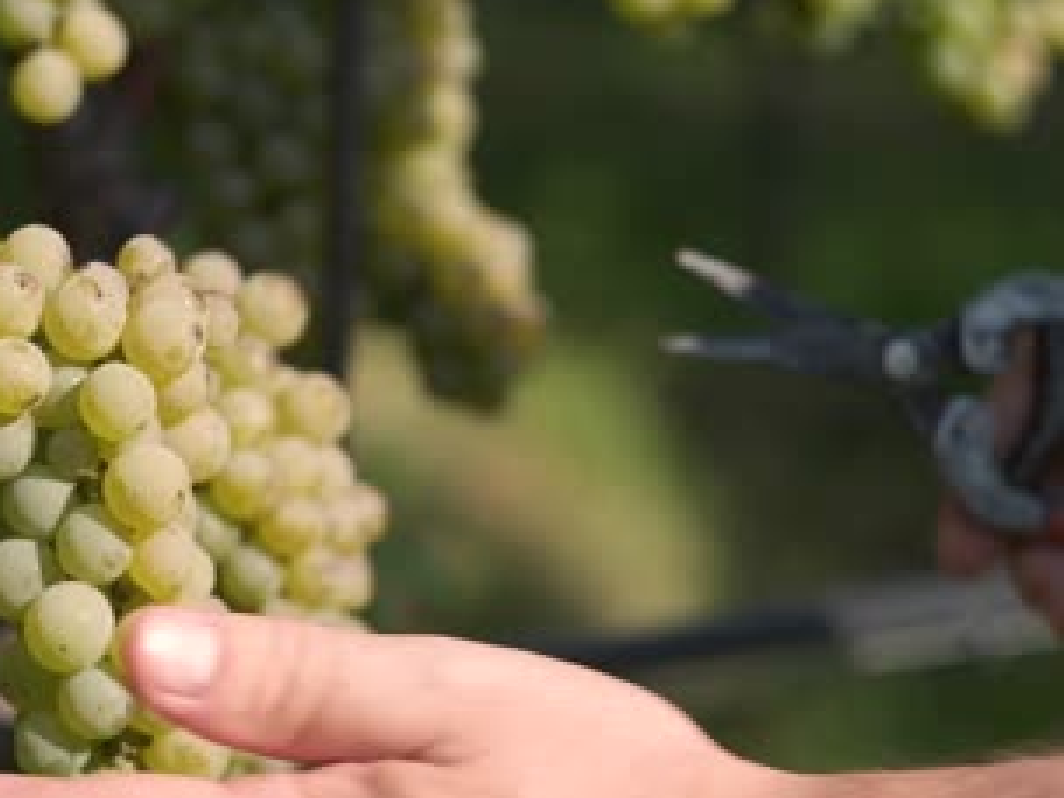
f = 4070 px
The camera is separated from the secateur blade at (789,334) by 79.9 cm.
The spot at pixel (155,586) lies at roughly 63.2 cm from the camera.
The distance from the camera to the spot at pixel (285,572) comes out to 68.7 cm.
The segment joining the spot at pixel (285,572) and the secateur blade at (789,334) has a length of 15.6 cm.
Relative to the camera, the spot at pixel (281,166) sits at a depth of 81.5 cm.
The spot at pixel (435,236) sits 84.9 cm from the camera.
